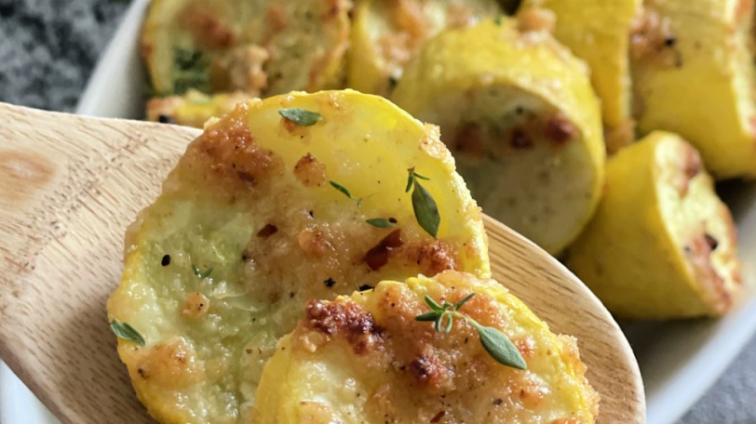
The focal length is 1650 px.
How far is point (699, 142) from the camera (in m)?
0.294
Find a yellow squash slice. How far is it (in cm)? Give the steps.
Position in the image: (275, 246)
Opposite edges: (128, 370), (419, 123)
Size in pixels = sqrt((419 - 128)**2 + (370 - 123)**2) = 382 px
Actual size ~ 5.2 cm
Distance = focal length * actual size / size in pixels = 1650 * 5.2 / 382 = 22.5 cm
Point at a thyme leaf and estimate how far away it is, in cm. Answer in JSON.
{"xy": [425, 210], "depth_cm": 21.6}
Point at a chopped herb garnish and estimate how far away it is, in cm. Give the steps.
Position in the image: (483, 331)
Opposite edges: (424, 299), (525, 362)
Size in pixels = sqrt((525 - 424)**2 + (362 - 299)**2) = 119 px
Actual size ~ 1.5 cm
Distance = focal length * actual size / size in pixels = 1650 * 1.5 / 119 = 20.8 cm
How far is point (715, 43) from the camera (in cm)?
28.7
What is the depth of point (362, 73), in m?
0.291
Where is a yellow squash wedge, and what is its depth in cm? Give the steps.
Position in the image: (515, 124)
Opposite edges: (448, 32), (584, 225)
Size in pixels = sqrt((584 - 448)**2 + (225 - 32)**2) = 236 px
Actual size ~ 4.0 cm
Distance = focal length * actual size / size in pixels = 1650 * 4.0 / 236 = 28.0 cm
